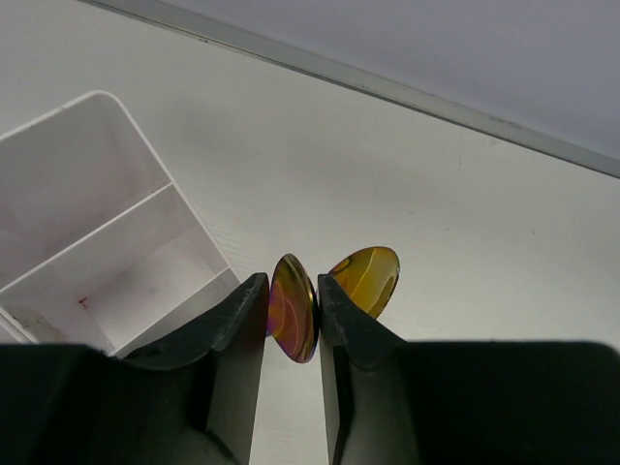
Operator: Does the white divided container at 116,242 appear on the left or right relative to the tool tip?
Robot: Confirmed: left.
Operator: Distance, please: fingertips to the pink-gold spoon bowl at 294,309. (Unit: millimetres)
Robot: My estimate: 14 mm.
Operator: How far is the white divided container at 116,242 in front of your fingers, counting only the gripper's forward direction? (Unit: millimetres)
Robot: It's 47 mm.
